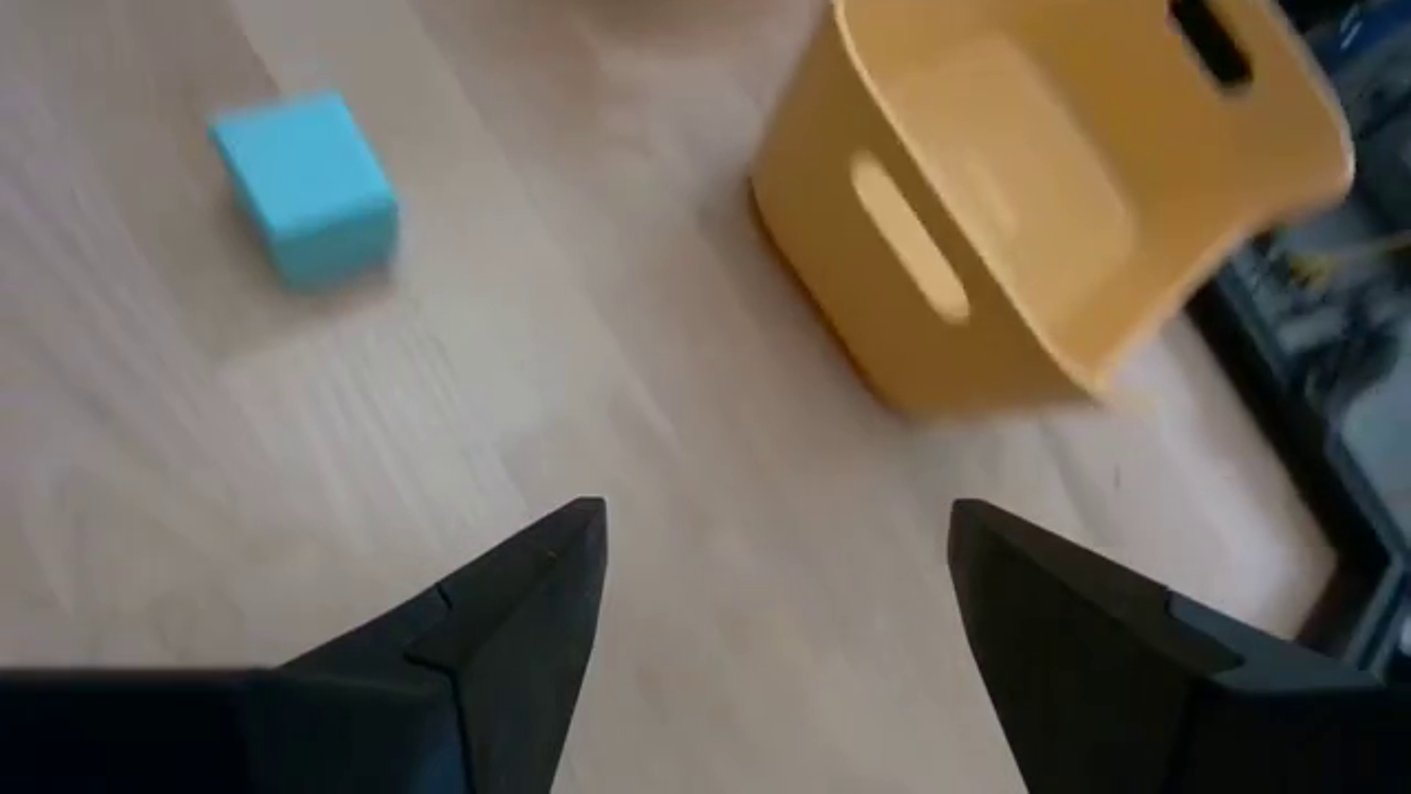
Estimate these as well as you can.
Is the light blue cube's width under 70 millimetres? Yes.
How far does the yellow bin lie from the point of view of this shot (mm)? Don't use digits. Three hundred two millimetres.
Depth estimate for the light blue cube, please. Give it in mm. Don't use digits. One hundred sixty-three millimetres.
